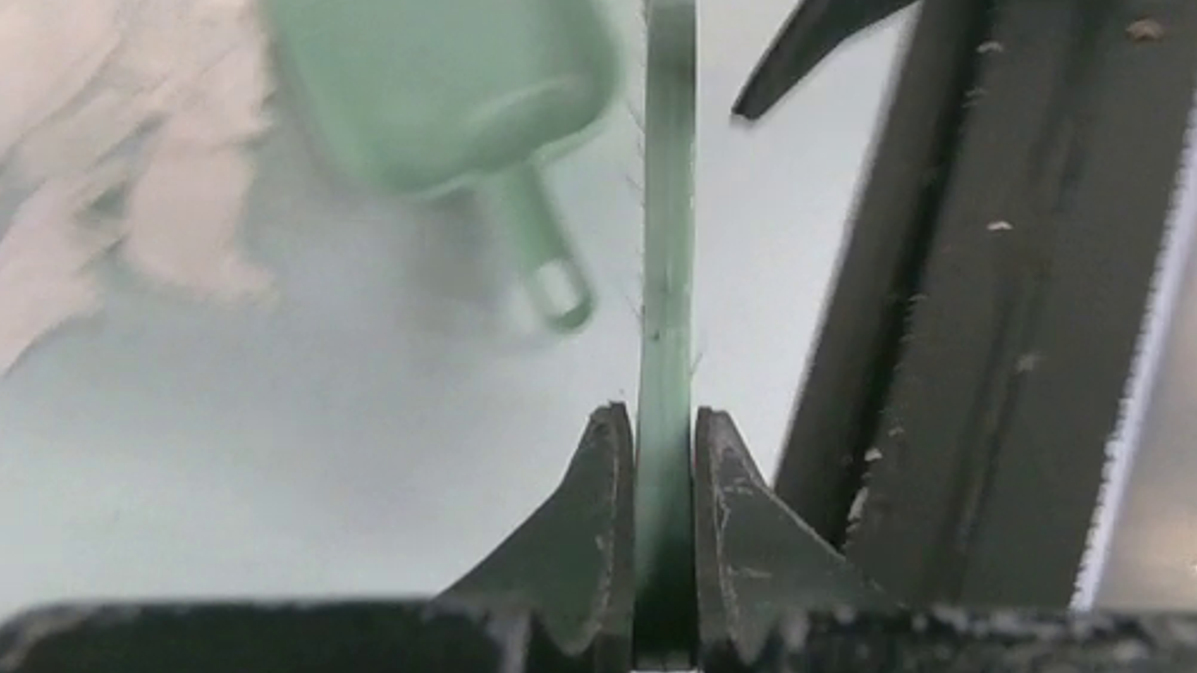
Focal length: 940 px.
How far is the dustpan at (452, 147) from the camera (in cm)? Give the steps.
True size ≈ 12.6 cm
Edges: (361, 181), (616, 87)
Size in the image = √((616 − 361)² + (181 − 87)²) = 272 px
Depth = focal length × true size ÷ size in the image = 940 × 12.6 ÷ 272 = 43.5 cm
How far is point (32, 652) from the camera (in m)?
0.04
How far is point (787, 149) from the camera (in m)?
0.45
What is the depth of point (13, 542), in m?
0.39
